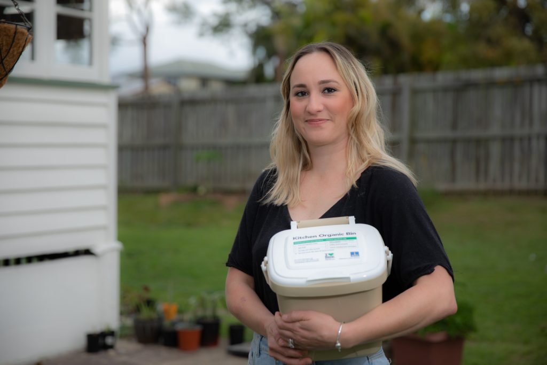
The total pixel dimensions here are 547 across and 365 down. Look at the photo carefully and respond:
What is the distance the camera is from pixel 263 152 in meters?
11.6

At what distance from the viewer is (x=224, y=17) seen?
2758 cm

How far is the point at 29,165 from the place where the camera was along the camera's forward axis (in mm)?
4277

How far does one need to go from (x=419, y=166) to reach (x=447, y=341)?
6.37 metres

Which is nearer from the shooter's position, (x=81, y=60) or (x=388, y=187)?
(x=388, y=187)

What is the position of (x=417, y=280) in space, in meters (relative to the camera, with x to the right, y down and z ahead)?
(0.38, 0.26, 1.66)

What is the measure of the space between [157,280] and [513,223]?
15.3 feet

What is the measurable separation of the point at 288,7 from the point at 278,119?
18.2 metres

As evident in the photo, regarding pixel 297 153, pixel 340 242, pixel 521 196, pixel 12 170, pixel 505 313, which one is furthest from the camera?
pixel 521 196

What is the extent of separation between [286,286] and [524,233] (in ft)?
22.8

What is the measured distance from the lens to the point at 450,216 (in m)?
8.84

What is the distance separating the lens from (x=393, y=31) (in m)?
17.9

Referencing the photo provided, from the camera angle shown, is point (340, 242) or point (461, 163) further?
point (461, 163)

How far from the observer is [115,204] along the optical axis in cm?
487

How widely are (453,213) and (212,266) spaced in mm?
3699

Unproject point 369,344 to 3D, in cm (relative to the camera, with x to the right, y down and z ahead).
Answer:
(26, 44, 169)

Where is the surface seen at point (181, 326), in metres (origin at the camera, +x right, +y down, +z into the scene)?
(-0.69, 1.08, 4.70)

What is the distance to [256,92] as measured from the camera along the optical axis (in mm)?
11750

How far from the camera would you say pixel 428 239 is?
5.47 feet

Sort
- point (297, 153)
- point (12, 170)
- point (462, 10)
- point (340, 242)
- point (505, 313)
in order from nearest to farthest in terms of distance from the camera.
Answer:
point (340, 242) → point (297, 153) → point (12, 170) → point (505, 313) → point (462, 10)

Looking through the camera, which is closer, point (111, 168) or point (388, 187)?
point (388, 187)

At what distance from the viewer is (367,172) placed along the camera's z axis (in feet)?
6.03

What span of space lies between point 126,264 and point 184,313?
284cm
